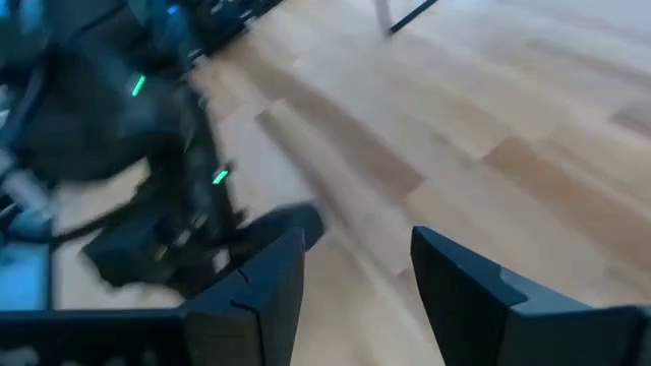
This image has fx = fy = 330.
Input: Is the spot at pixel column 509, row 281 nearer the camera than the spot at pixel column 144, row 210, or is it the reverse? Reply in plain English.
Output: Should be the spot at pixel column 509, row 281.
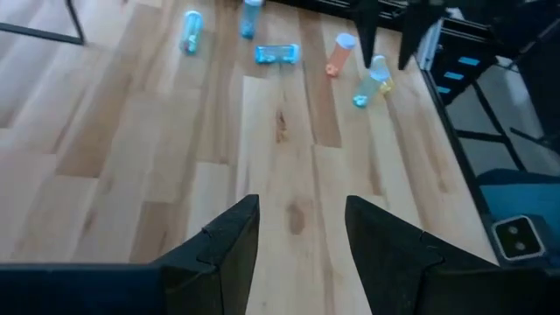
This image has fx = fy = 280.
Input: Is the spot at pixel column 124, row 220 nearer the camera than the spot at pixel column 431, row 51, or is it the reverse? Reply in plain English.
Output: Should be the spot at pixel column 124, row 220.
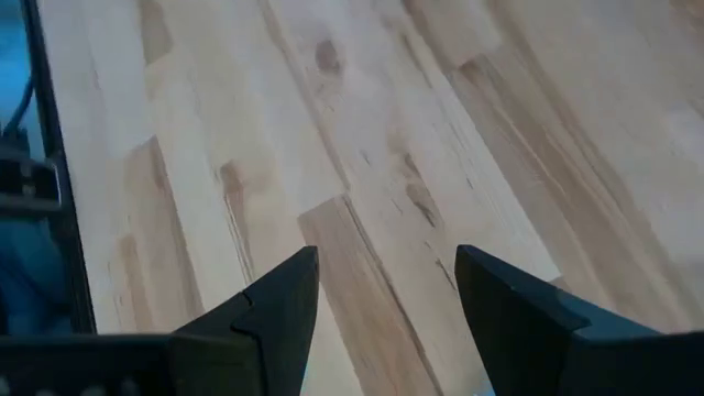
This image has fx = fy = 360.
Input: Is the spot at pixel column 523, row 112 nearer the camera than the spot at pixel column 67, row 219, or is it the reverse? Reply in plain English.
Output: Should be the spot at pixel column 523, row 112.
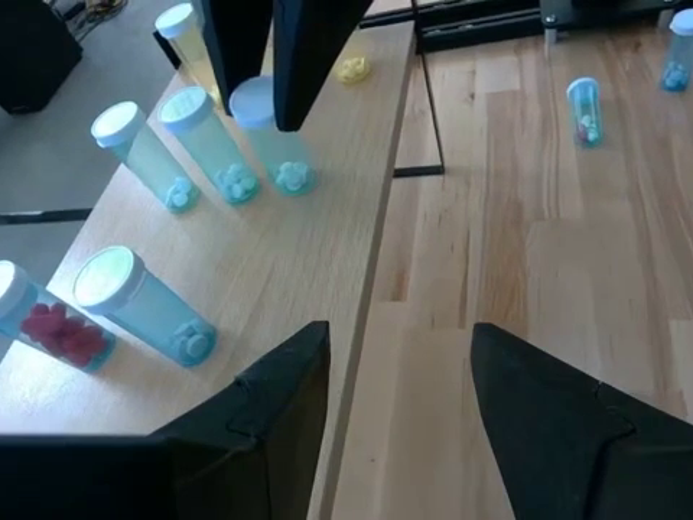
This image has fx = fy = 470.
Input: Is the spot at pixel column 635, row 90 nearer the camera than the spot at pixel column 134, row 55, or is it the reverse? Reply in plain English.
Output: Should be the spot at pixel column 635, row 90.
